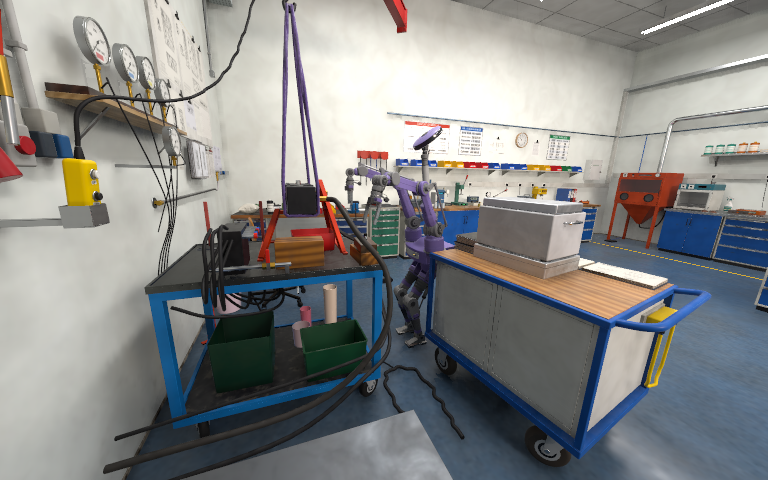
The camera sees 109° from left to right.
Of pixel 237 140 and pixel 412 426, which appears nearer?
pixel 412 426

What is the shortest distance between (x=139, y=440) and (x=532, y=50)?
291.07 inches

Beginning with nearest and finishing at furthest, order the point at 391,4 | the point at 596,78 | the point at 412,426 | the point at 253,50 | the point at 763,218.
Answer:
1. the point at 412,426
2. the point at 391,4
3. the point at 253,50
4. the point at 763,218
5. the point at 596,78

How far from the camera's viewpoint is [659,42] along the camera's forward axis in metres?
5.81

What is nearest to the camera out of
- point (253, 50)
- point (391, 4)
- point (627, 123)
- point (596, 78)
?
point (391, 4)

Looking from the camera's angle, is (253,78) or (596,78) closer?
(253,78)

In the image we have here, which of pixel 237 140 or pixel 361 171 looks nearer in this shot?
pixel 361 171

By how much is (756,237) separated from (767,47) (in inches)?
126.42

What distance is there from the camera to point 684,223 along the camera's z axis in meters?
5.20

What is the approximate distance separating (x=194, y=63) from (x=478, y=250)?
3.24 metres

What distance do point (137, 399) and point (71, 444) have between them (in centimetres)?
46.2

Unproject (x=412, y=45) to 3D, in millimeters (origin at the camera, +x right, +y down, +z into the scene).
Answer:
(471, -3212, 4521)

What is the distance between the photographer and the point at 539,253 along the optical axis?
4.636ft

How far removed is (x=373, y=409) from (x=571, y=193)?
6419 mm

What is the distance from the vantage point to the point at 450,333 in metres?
1.83

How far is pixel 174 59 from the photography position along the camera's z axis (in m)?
2.18

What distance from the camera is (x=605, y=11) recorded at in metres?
4.78

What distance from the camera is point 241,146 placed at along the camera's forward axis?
157.63 inches

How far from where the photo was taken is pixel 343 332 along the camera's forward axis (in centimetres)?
184.1

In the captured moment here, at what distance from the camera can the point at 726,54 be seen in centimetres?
504.1

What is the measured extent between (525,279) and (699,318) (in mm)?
3014

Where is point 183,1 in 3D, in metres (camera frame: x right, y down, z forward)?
(-1.889, -2.247, 2.579)

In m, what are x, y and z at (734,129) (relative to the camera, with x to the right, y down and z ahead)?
(6.411, -2.021, 5.006)
